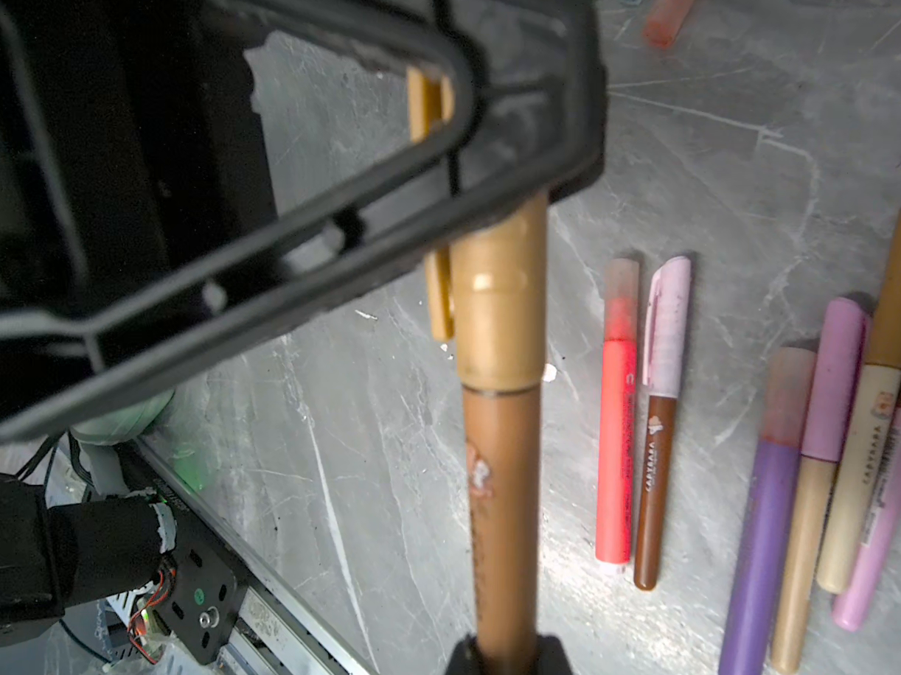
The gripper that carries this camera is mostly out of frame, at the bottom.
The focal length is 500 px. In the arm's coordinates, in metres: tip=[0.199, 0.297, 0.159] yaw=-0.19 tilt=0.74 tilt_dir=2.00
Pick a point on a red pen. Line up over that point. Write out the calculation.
Red pen: at (616, 427)
Spot straight below the gripper: (650, 535)
Error right in the image ~ -0.012 m
Error up in the image ~ 0.045 m
Image right, in the arm's axes = (cos(yaw), sin(yaw)) = (cos(-0.19), sin(-0.19)) = (0.982, -0.189)
Image up, in the arm's axes = (-sin(yaw), cos(yaw)) = (0.189, 0.982)
Move = error right * image right + error up * image up = -0.012 * (0.982, -0.189) + 0.045 * (0.189, 0.982) = (-0.003, 0.046) m
Goal = tip + move = (0.199, 0.297) + (-0.003, 0.046) = (0.196, 0.343) m
Distance to move = sqrt((-0.003)**2 + 0.046**2) = 0.046 m
Lined up to begin with (within 0.02 m)? 0.046 >= 0.02, so no
